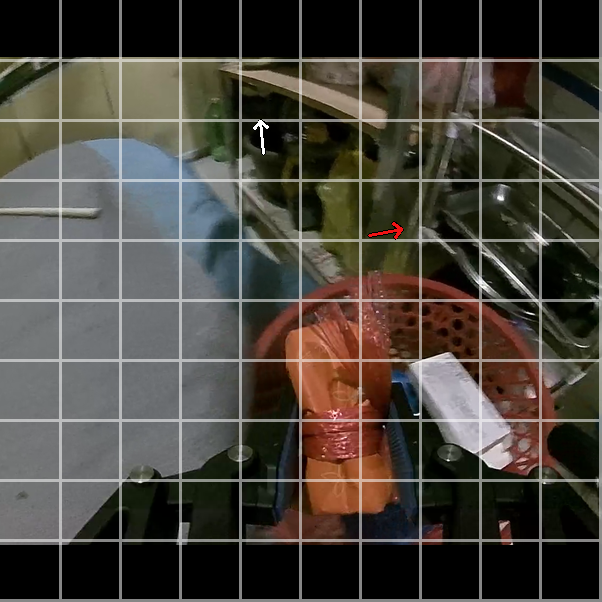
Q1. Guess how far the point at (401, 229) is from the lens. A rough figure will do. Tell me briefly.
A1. Roughly 498 millimeters.

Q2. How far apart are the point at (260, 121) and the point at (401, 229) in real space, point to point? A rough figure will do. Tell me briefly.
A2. It's about 811 millimeters.

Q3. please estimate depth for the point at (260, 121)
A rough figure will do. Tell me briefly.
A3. Looks like 1028 millimeters.

